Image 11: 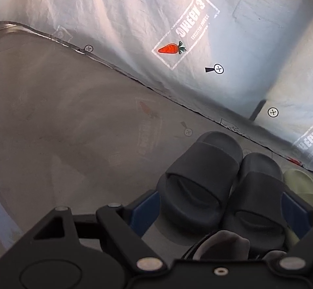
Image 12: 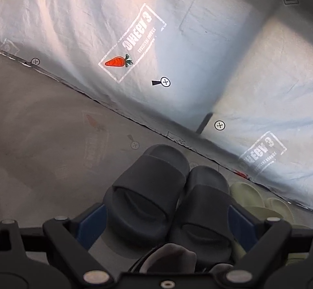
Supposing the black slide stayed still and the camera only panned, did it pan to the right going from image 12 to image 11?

no

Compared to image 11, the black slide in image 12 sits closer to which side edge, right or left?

left

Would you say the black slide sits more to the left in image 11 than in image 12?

no

